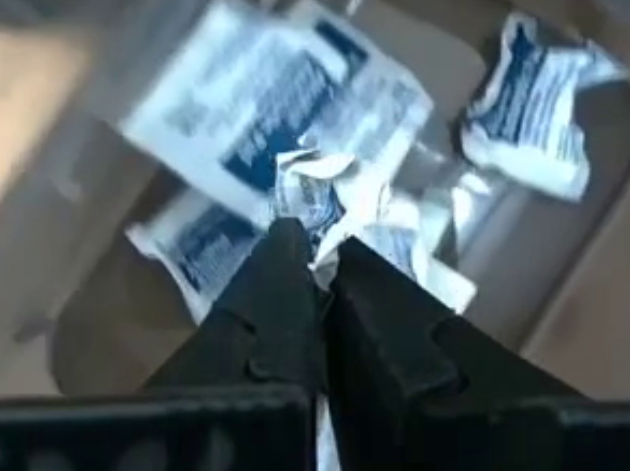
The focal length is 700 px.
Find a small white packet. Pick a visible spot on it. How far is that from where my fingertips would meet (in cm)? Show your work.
Where the fingertips would meet: pixel (322, 255), depth ~ 11.0 cm
Small white packet: pixel (521, 134), depth ~ 20.0 cm
Forward = object depth - fingertip depth = 20.0 - 11.0 = 9.0 cm
Right of the fingertips ~ 6.6 cm
Down from the fingertips ~ -1.9 cm
Total distance = sqrt(forward**2 + right**2 + down**2) = sqrt(9.0**2 + 6.6**2 + (-1.9)**2) = 11.3 cm
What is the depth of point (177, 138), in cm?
16.6
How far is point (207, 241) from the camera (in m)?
0.19
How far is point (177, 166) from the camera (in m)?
0.17
